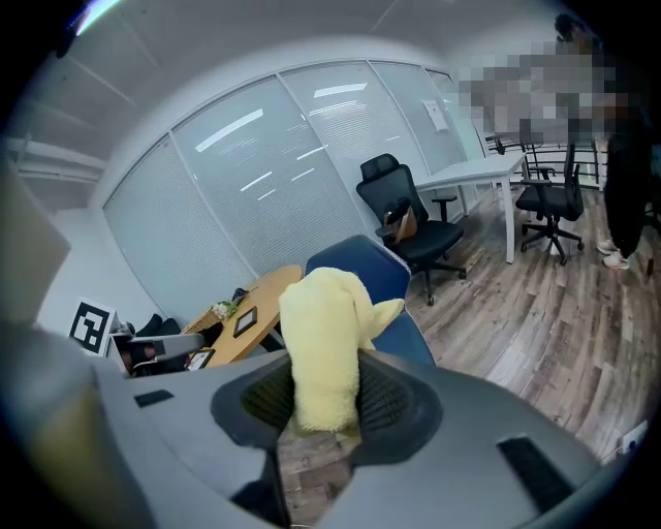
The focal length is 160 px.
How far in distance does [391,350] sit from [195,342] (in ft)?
1.91

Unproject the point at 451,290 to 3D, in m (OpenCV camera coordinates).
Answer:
(0.945, 0.172, 1.026)

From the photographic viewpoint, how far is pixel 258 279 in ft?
3.86

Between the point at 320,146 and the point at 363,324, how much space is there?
4.829ft

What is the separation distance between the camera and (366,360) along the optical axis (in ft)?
0.28

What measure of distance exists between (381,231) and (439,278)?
2.275ft

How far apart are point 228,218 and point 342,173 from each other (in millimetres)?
1011

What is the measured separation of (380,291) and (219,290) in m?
1.29

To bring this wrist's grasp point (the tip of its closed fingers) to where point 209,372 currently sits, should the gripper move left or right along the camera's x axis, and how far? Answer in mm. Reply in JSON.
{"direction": "left", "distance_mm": 48}

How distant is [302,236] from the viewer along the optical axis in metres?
1.27

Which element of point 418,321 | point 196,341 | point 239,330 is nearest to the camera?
point 196,341

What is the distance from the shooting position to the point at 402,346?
510mm

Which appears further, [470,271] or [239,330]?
[470,271]

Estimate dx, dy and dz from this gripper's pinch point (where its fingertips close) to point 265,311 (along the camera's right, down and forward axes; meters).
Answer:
(-0.253, 0.121, 0.487)

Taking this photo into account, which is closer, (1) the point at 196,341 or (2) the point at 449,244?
(1) the point at 196,341

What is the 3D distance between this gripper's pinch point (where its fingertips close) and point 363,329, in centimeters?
3.2

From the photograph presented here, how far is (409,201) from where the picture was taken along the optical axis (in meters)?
1.19

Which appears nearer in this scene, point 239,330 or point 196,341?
point 196,341

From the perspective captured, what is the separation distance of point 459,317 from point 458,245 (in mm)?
956

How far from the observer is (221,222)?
1.05 metres

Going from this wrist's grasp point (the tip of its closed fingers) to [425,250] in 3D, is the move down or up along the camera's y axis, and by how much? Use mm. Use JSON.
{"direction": "up", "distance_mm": 171}

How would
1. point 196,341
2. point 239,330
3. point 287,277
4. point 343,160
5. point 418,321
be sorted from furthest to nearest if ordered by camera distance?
point 343,160 → point 418,321 → point 287,277 → point 239,330 → point 196,341

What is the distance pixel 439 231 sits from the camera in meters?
0.99

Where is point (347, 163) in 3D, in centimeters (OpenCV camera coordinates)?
(15.2, -92.1, 121.3)

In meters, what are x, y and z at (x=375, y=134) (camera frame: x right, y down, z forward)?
(0.436, -1.293, 1.201)

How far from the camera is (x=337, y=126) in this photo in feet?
3.59

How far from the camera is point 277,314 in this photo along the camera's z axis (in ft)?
1.73
